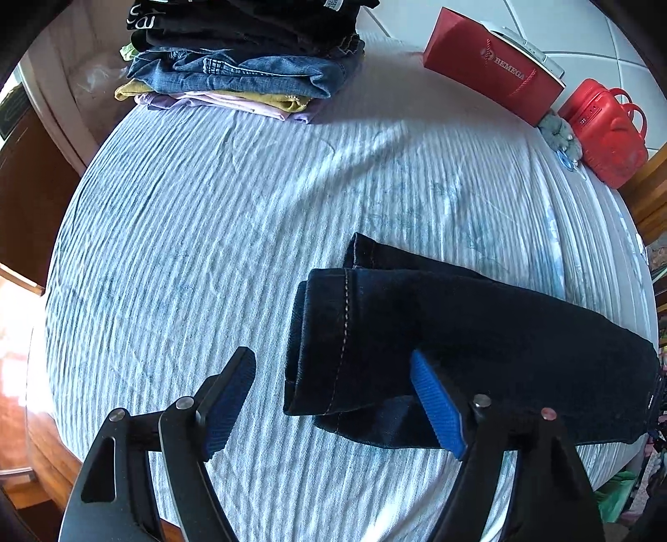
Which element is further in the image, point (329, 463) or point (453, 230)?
point (453, 230)

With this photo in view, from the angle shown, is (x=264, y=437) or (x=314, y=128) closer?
(x=264, y=437)

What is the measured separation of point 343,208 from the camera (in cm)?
22.0

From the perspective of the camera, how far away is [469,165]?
266 millimetres

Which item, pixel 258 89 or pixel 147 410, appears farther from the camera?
pixel 258 89

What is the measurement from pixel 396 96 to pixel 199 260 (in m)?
0.35

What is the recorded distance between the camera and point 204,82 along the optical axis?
19.0 cm

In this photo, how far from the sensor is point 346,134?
0.25m

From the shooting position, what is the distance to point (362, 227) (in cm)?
21.6

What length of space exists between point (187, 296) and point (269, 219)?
9.2 cm

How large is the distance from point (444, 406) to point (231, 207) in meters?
0.21

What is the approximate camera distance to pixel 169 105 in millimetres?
234

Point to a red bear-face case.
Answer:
(605,129)

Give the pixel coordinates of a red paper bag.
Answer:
[496,71]

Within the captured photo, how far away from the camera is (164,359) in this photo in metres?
0.16

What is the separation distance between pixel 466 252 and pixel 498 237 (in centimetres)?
5.8

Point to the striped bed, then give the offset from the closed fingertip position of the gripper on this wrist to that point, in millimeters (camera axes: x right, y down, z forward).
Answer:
(234, 234), offset (-79, -76, 70)

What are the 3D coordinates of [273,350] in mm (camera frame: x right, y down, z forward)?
(-41, 47, 178)

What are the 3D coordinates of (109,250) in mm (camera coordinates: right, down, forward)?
(-216, -33, 182)

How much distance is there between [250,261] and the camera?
196 mm
